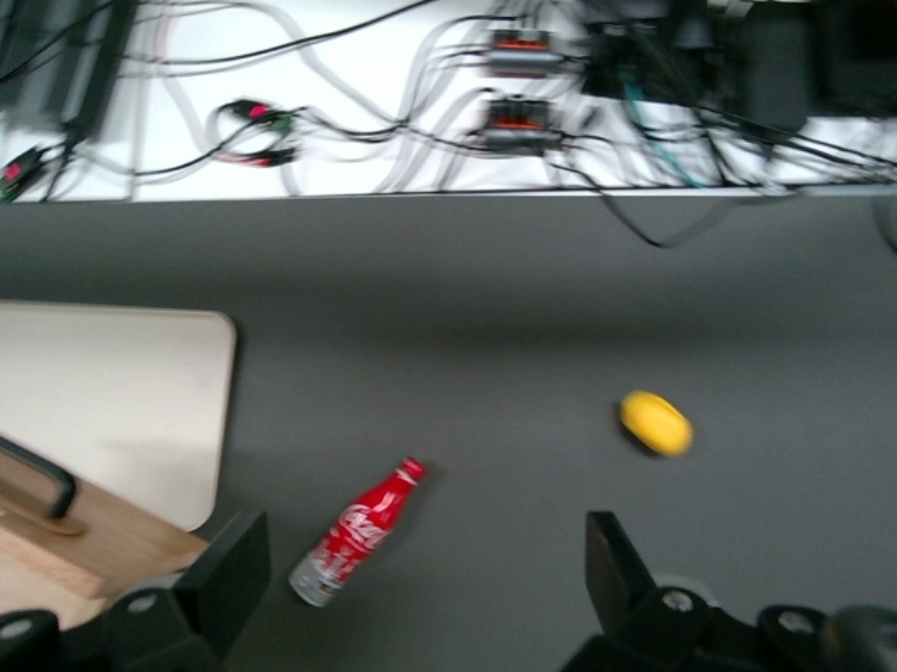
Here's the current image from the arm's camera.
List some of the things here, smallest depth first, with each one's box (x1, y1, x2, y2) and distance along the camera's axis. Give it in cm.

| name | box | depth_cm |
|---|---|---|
| red Coca-Cola bottle | [289, 458, 426, 606] | 59.5 |
| yellow lemon | [619, 391, 694, 456] | 61.5 |
| white tray | [0, 301, 235, 531] | 67.2 |

